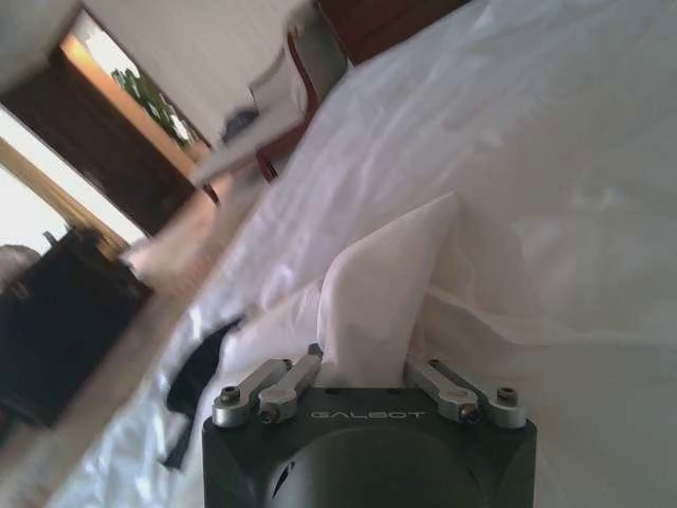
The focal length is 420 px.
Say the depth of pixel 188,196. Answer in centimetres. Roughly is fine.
499 cm
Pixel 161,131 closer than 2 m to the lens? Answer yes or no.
no
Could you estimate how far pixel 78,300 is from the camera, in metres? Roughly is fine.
2.94 m
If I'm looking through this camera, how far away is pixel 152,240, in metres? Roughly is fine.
4.58 m
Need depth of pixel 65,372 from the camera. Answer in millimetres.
2707 mm
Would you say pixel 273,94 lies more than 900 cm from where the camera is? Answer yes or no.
no
